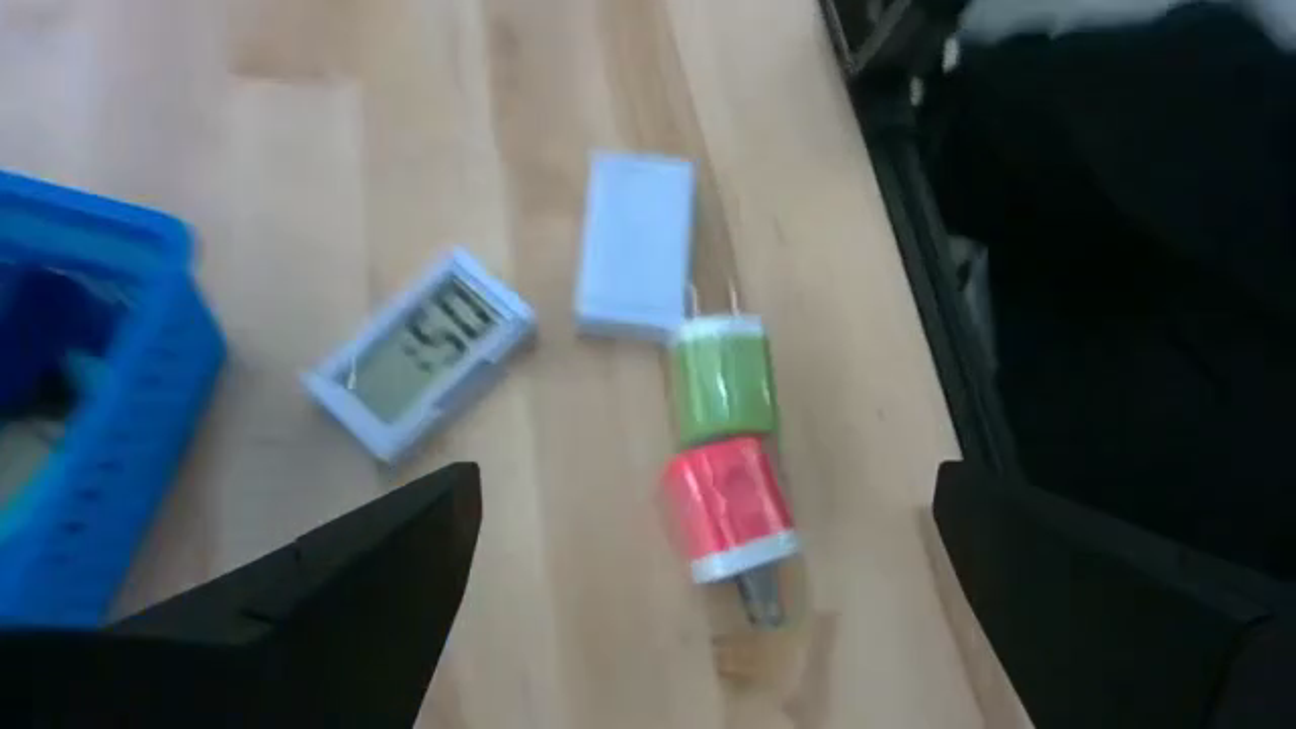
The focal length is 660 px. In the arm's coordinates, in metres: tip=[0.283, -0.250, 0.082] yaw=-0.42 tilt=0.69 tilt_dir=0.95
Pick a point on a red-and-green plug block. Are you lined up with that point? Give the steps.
Red-and-green plug block: pixel (723, 464)
Going straight down, the gripper lands at: (637, 532)
Gap right in the picture ≈ 0.020 m
Gap up in the picture ≈ 0.016 m
Picture right, in the arm's axes = (cos(yaw), sin(yaw)) = (cos(-0.42), sin(-0.42)) = (0.913, -0.408)
Picture up, in the arm's axes = (-sin(yaw), cos(yaw)) = (0.408, 0.913)
Move = gap right × picture right + gap up × picture up = 0.020 × (0.913, -0.408) + 0.016 × (0.408, 0.913) = (0.025, 0.006) m
New position = tip + move = (0.283, -0.250) + (0.025, 0.006) = (0.308, -0.244) m
Length of the move = √(0.025² + 0.006²) = 0.026 m
Lined up (within 0.02 m)? 0.026 ≥ 0.02, so no
